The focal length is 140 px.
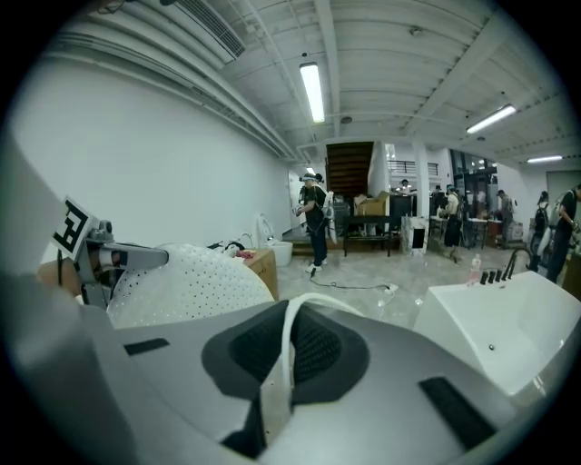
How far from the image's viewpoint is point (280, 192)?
381.0cm

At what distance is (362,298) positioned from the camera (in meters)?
1.451

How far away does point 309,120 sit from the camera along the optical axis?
7.089 ft

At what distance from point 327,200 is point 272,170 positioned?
1998 millimetres

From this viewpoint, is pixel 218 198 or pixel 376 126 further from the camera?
pixel 376 126

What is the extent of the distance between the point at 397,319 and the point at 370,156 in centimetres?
404.0

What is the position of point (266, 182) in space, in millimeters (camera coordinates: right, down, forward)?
(-614, -1202, 3055)

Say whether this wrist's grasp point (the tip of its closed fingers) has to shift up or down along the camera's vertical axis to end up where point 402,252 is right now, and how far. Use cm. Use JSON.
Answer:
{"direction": "down", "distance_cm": 37.6}

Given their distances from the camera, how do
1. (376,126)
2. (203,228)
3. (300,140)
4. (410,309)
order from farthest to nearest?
(300,140) > (376,126) > (203,228) > (410,309)

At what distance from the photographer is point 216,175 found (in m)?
1.704

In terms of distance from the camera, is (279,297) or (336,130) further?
(336,130)

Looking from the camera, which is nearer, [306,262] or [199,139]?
[199,139]

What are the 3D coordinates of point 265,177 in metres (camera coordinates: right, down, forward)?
(-0.630, -1.297, 3.008)

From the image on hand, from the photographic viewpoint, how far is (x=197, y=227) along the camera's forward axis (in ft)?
4.799

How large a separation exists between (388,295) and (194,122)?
10.717 feet

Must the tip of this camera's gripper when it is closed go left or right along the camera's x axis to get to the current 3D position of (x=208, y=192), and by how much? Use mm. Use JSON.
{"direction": "left", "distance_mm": 1103}

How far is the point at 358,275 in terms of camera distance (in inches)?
78.40

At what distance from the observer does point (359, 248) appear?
319.7 centimetres

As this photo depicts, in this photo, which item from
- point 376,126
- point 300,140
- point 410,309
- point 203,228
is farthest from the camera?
point 300,140

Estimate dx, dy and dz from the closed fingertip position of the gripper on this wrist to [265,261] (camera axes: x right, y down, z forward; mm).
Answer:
(-255, 214, 1186)

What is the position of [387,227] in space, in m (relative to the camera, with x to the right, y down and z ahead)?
(2.366, -0.151, 3.037)

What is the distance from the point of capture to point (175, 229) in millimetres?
1201

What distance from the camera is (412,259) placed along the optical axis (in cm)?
224.8

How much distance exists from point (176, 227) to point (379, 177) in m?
4.372

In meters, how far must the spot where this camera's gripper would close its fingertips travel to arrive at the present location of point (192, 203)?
1.789

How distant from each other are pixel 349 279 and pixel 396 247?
2.051 metres

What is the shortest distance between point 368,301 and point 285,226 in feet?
10.547
